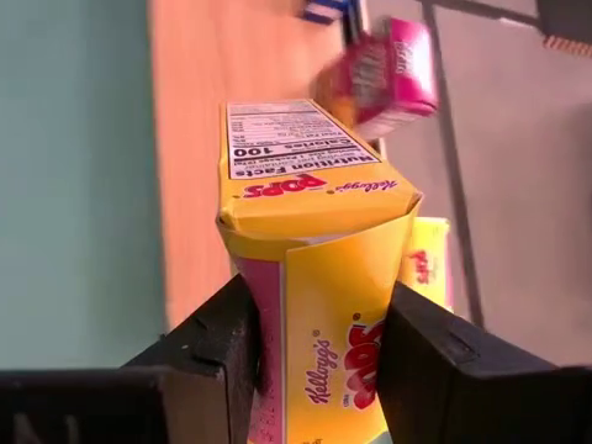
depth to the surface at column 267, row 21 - 15.2 in
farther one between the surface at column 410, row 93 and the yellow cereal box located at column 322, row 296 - the surface at column 410, row 93
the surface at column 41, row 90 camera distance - 13.0 in
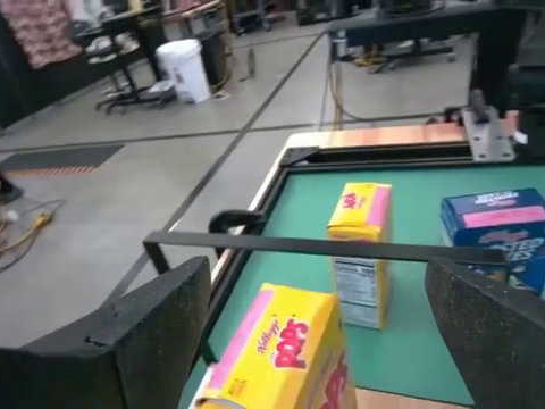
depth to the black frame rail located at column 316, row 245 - 7.5 in
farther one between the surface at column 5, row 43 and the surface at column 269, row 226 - the surface at column 5, row 43
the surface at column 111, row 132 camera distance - 150.7 in
